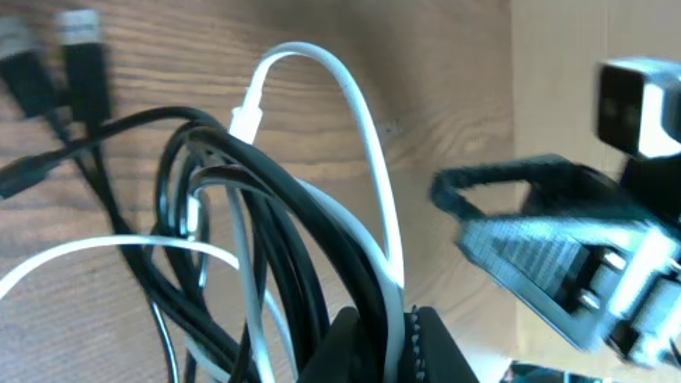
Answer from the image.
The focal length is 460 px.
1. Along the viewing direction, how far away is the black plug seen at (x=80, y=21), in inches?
9.0 in or so.
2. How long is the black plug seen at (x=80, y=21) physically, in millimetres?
Looks like 59 mm.
